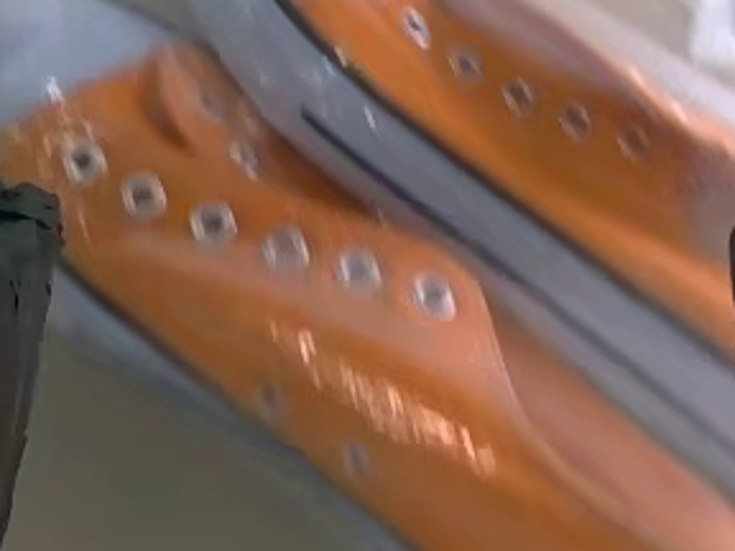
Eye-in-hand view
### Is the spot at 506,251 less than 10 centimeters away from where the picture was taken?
no

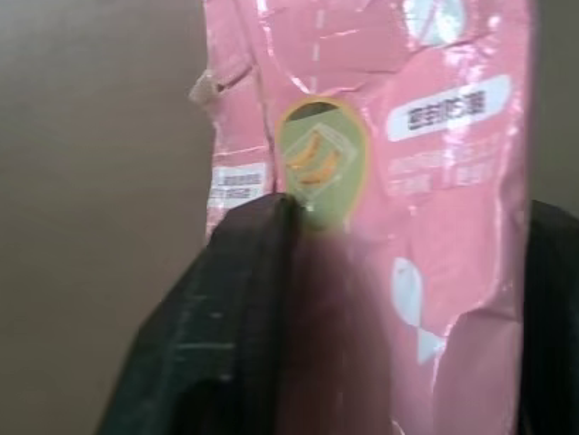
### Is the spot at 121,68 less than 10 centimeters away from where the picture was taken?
no

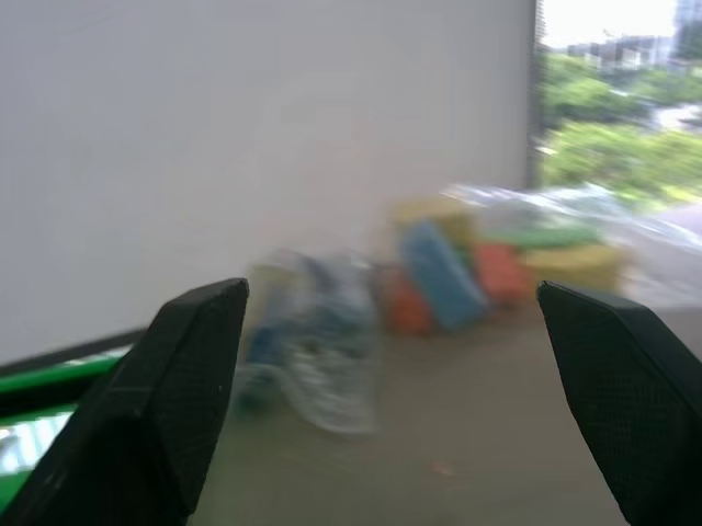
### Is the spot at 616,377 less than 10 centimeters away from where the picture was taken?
yes

